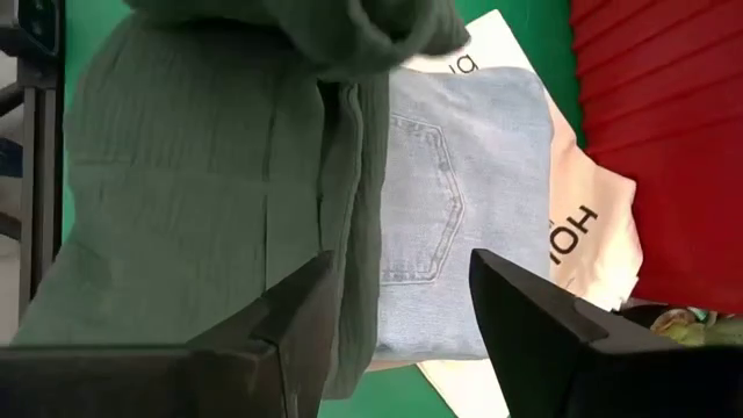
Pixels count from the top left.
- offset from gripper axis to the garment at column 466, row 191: Right: 69 millimeters, down: 41 millimeters.
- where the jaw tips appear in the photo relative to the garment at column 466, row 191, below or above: Below.
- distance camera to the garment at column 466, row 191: 319 millimeters.
